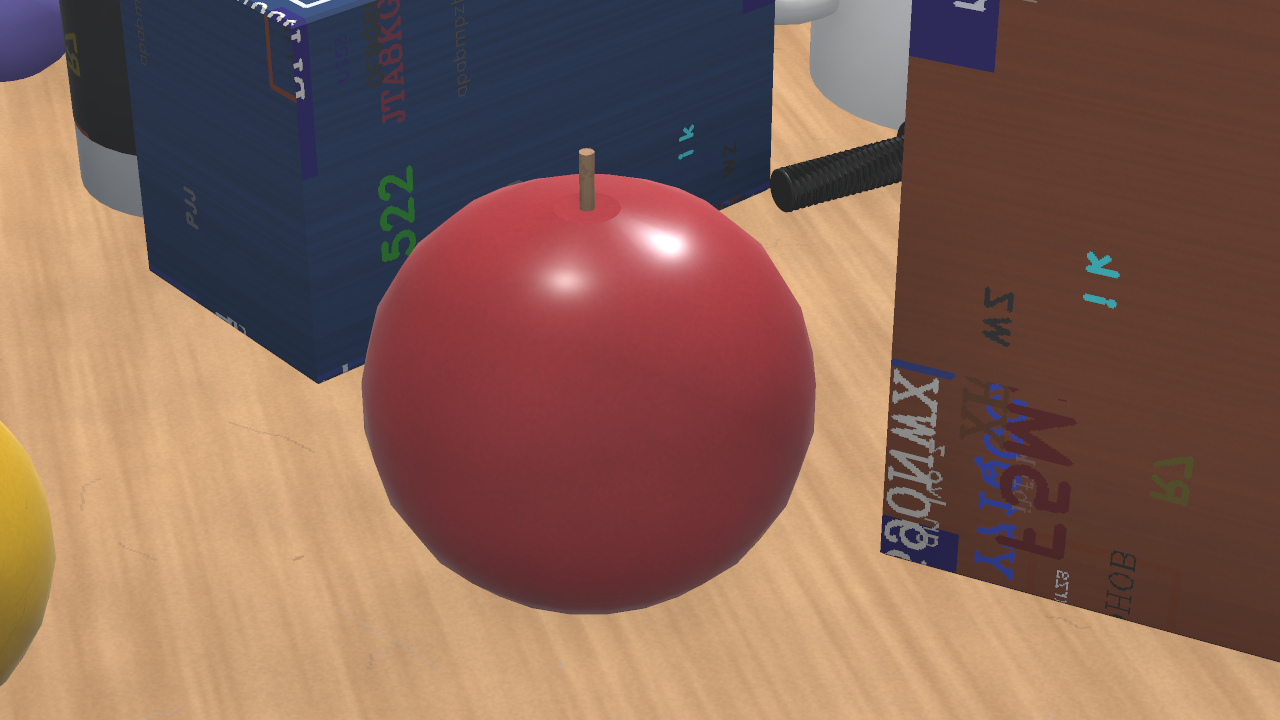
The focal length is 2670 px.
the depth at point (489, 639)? The distance from the camera to point (489, 639) is 45.0 cm.
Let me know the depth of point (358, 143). The distance from the camera to point (358, 143) is 50.0 cm.
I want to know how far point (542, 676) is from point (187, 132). The vector from point (542, 676) to point (187, 132) has a length of 14.5 cm.
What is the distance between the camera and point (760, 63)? Point (760, 63) has a depth from the camera of 56.8 cm.
